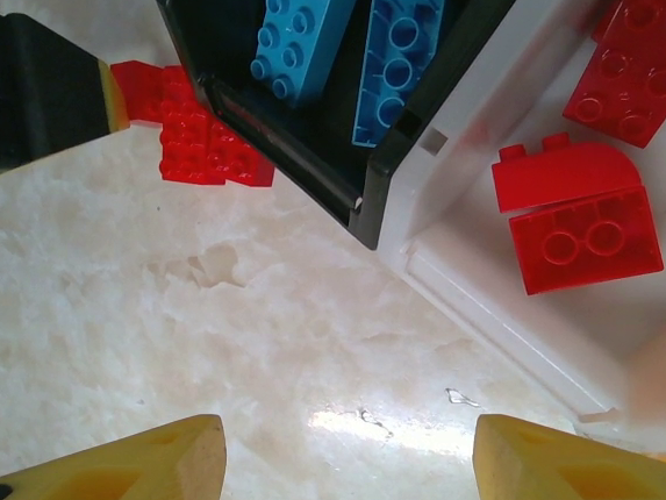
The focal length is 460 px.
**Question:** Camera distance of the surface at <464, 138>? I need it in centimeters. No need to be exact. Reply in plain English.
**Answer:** It's 14 centimetres away.

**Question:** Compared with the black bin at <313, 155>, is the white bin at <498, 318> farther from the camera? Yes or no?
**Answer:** No

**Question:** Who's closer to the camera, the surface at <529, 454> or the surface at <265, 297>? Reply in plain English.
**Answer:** the surface at <529, 454>

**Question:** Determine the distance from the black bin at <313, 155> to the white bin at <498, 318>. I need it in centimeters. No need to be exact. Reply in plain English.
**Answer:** Around 10 centimetres, point to point.

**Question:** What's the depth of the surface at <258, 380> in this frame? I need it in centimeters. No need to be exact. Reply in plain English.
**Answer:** Somewhere near 28 centimetres.

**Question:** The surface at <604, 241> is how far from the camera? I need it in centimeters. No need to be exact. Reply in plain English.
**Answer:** That's 17 centimetres.

